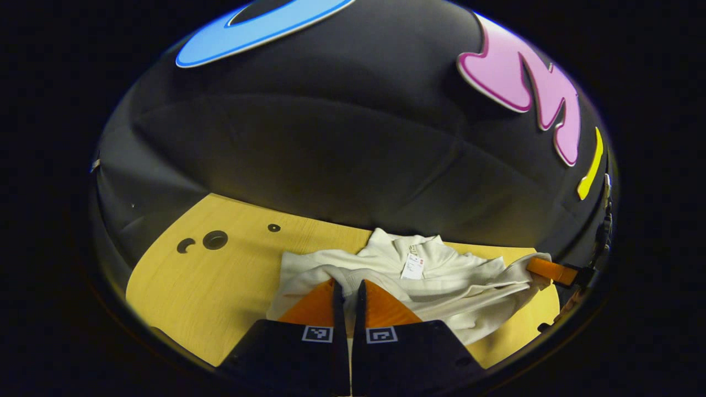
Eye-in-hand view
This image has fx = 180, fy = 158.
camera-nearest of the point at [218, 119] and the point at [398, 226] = the point at [218, 119]
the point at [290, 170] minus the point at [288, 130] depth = 5.9 cm
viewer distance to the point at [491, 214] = 27.2 cm
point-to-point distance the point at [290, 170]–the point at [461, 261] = 39.1 cm
